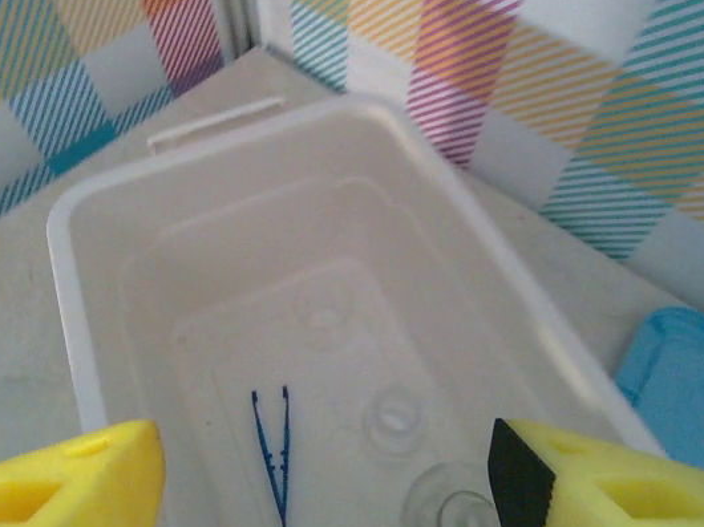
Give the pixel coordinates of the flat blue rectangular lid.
(695,381)
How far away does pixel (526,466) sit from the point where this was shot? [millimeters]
I'd say 80 millimeters.
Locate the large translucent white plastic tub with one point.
(71,315)
